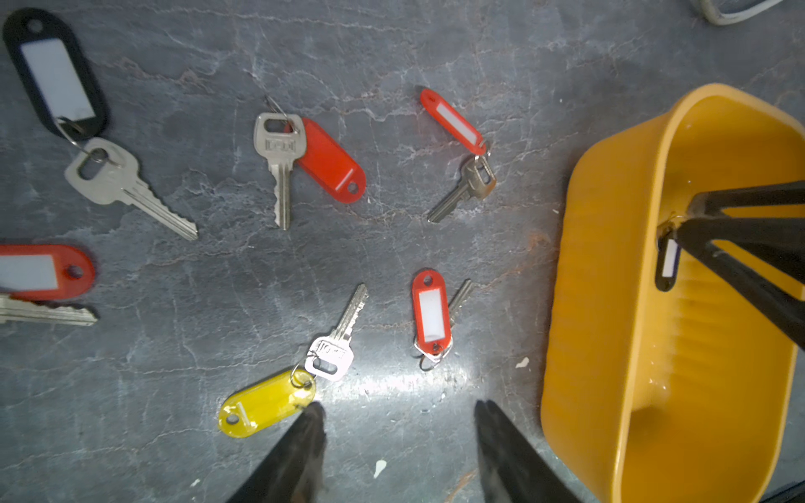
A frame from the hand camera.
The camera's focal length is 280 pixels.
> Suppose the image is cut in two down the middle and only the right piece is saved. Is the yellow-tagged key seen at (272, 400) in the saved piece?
no
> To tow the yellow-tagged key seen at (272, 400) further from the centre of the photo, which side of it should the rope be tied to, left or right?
left
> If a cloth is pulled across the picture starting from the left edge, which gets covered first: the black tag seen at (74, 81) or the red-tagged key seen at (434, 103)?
the black tag
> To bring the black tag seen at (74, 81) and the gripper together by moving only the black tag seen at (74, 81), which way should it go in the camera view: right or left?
right
